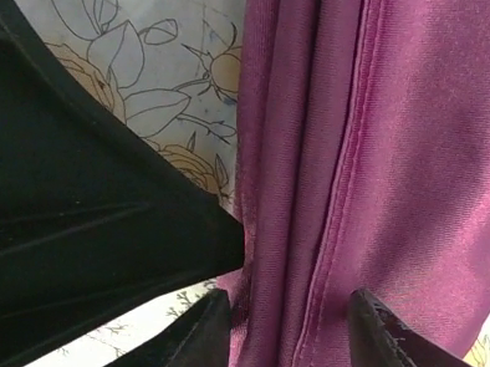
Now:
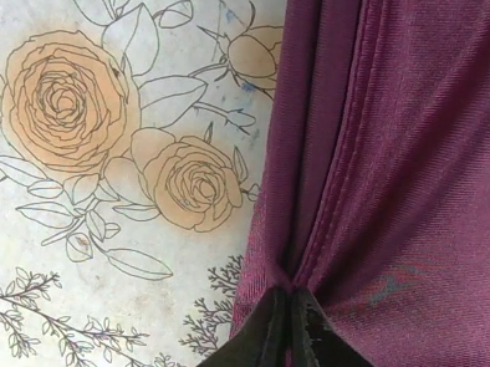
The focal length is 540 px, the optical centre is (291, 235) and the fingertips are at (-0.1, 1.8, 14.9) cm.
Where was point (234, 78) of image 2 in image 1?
[216, 93]
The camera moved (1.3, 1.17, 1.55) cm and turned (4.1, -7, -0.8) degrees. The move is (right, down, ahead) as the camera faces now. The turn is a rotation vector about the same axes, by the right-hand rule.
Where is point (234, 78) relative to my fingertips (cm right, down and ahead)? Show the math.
In image 1: (216, 93)
Lens distortion: small
Corrected for the turn = (216, 93) rotated by (-4.1, 7, 0.8) degrees = (285, 134)
Disparity in y = 134 - 78 = 56 px
Pixels from centre = 134 - 235 = -101 px
Depth = (focal length * move down - pixels from centre * move ahead) / disparity = (540 * 1.17 - (-101) * 1.55) / 56 = (631.8 - (-156.55)) / 56 = 788.35 / 56 = 14.1 cm
Right of the camera = (x - centre x) * depth / focal length = (234 - 291) * 14.1 / 540 = -1.5 cm
Down from the camera = (y - centre y) * depth / focal length = (78 - 235) * 14.1 / 540 = -4.1 cm
Offset = (right, down, depth) - fingertips = (-1.5, -4.1, 14.1) - (-0.1, 1.8, 14.9) = (-1.4, -5.9, -0.8) cm
Is that point where the fingertips would close? no
